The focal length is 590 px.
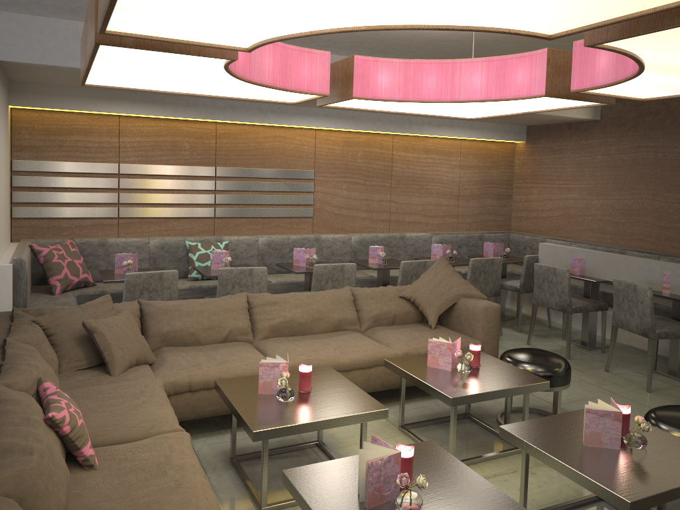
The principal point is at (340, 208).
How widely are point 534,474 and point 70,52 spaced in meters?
3.91

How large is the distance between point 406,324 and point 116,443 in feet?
7.82

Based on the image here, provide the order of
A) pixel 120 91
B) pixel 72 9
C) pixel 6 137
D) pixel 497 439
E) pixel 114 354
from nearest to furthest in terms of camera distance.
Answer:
pixel 114 354 < pixel 497 439 < pixel 72 9 < pixel 6 137 < pixel 120 91

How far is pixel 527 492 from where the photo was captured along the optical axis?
8.41 feet

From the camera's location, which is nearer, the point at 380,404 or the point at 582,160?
the point at 380,404

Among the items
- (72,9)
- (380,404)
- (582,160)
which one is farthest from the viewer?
(582,160)

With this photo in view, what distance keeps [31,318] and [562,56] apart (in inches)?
122

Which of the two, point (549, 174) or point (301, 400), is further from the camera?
point (549, 174)

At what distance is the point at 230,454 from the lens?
3.02m

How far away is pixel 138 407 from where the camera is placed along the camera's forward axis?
2695 millimetres

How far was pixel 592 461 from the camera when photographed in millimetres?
2284

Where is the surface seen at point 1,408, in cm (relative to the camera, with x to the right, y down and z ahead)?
(-115, 68, 199)

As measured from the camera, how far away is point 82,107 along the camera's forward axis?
5.11m

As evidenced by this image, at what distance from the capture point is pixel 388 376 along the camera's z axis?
374 centimetres

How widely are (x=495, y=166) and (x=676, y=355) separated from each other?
334 centimetres

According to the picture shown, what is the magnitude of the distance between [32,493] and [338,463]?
105 cm

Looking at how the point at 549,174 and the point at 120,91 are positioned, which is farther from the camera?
the point at 549,174

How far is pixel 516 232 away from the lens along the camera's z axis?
7273 mm

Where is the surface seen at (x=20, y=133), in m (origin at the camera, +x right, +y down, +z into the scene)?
(-2.76, -0.65, 5.08)

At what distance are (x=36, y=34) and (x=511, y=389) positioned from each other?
3.74 metres

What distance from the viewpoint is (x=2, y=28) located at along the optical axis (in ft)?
12.7

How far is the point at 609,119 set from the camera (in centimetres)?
624

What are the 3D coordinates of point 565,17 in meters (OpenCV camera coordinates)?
(0.56, -0.48, 1.47)
